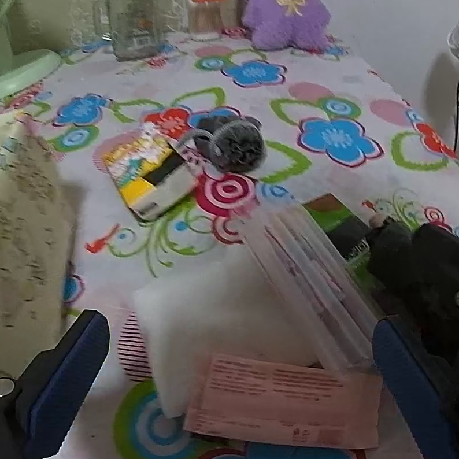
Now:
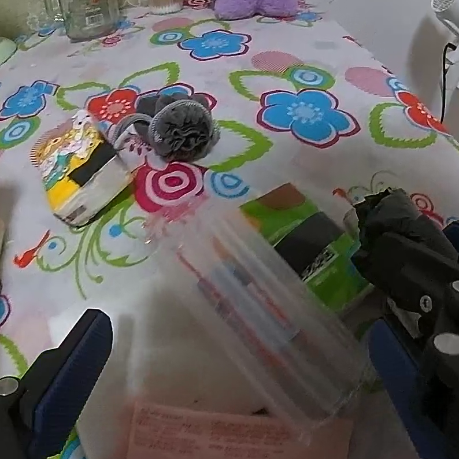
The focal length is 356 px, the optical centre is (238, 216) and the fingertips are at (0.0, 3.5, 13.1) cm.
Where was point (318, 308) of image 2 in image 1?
[358, 284]
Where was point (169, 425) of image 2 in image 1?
[240, 372]
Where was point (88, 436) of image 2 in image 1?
[165, 387]
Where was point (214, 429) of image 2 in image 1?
[277, 376]
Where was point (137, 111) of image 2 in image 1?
[196, 128]
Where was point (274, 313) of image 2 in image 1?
[329, 279]
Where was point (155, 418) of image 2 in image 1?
[229, 366]
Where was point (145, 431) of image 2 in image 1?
[220, 377]
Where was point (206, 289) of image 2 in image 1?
[274, 264]
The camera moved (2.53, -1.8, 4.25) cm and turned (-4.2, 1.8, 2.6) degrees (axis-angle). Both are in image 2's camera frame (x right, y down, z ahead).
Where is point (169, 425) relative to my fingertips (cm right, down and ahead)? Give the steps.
Match in image 1: (240, 372)
Lens distortion: too large to triangulate
Depth ≈ 11.5 cm
Right of the camera ≈ -2.6 cm
Down from the camera ≈ 7.8 cm
From the fingertips = (right, down, depth) − fingertips = (-2.6, 7.8, 11.5) − (0.0, 3.5, 13.1) = (-2.6, 4.3, -1.6) cm
Between the fingers? no
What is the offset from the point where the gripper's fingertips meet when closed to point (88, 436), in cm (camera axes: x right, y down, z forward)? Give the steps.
Match in image 1: (165, 387)
Lens distortion: too large to triangulate
Depth ≈ 11.9 cm
Right of the camera ≈ -6.4 cm
Down from the camera ≈ 9.3 cm
From the fingertips = (right, down, depth) − fingertips = (-6.4, 9.3, 11.9) − (0.0, 3.5, 13.1) = (-6.4, 5.8, -1.2) cm
Between the fingers? no
